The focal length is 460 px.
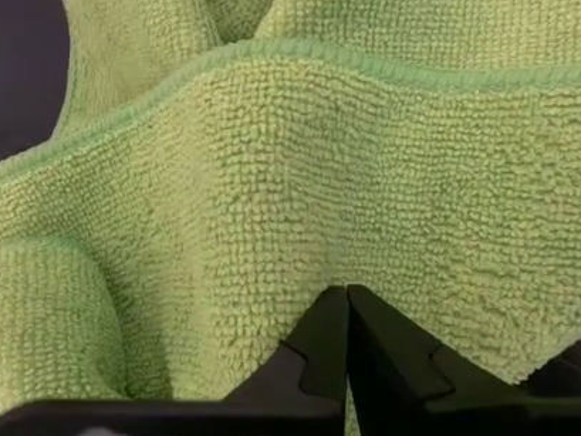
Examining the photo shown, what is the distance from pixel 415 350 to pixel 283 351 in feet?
0.067

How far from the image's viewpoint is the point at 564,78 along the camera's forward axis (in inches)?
4.02

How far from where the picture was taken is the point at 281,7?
0.119 meters

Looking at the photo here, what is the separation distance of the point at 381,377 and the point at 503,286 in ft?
0.153

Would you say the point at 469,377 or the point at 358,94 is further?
the point at 358,94

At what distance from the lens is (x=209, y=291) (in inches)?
4.19

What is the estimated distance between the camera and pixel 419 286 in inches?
4.27

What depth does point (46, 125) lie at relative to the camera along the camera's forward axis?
0.171 meters

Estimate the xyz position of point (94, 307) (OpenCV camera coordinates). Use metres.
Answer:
(-0.052, 0.024, 0.123)

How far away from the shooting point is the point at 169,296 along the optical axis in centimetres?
12.1

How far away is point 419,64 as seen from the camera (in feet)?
0.382

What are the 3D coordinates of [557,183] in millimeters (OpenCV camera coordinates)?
(59, -8, 101)

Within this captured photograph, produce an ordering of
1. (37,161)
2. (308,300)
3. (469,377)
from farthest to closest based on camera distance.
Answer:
1. (37,161)
2. (308,300)
3. (469,377)

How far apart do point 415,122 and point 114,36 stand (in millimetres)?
92

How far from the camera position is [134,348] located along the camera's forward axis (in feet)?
0.419

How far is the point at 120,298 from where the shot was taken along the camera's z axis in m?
0.129

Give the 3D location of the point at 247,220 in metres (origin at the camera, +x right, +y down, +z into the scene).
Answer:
(-0.010, 0.001, 0.104)

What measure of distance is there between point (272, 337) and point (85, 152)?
7.2 cm

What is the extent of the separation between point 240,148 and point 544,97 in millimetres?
69

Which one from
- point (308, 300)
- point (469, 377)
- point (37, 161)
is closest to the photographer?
point (469, 377)

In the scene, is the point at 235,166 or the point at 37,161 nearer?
the point at 235,166

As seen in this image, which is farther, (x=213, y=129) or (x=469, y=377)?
(x=213, y=129)
